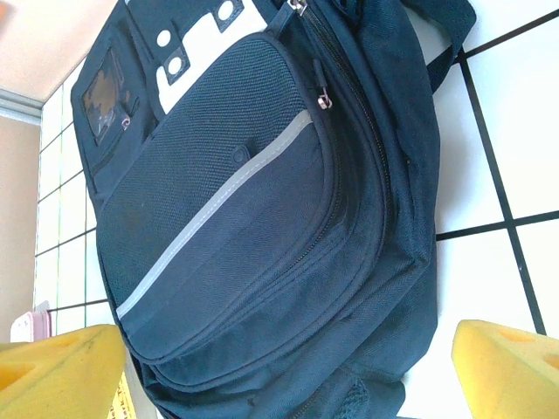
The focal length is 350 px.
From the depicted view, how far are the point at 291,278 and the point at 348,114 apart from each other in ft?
0.290

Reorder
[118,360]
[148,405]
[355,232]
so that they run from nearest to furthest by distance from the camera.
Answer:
[118,360] → [355,232] → [148,405]

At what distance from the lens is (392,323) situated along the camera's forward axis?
0.571ft

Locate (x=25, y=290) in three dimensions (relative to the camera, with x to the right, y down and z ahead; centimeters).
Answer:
(-46.1, 14.0, 62.1)

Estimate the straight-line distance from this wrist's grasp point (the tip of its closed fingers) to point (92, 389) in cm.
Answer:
4.8

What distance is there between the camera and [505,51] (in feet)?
0.612

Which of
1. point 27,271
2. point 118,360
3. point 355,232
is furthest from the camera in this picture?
point 27,271

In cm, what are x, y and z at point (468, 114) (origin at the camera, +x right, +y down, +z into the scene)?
(10.8, -5.6, 19.5)

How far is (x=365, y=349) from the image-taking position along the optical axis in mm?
174

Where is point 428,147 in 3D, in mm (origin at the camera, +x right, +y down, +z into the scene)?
(70, -31, 161)

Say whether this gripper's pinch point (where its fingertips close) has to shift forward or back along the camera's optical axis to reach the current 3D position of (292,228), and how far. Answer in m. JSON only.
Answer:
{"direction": "forward", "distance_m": 0.077}

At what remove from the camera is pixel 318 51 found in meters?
0.194

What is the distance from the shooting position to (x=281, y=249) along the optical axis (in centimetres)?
17.4

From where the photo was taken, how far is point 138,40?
0.328 metres

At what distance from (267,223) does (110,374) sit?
0.107m

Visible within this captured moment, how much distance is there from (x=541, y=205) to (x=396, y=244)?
7.8cm

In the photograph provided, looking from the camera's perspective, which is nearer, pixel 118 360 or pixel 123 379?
pixel 118 360

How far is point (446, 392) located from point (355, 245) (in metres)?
0.101

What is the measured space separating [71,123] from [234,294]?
0.535m

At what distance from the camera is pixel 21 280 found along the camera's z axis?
622 millimetres

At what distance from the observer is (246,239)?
193 mm

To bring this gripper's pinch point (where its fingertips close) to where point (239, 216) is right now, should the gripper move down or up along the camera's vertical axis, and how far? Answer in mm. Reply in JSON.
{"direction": "up", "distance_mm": 32}

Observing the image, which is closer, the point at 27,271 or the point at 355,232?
the point at 355,232

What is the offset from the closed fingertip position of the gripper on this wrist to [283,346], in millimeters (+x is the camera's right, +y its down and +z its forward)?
(0, 40, 98)

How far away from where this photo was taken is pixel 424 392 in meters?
0.193
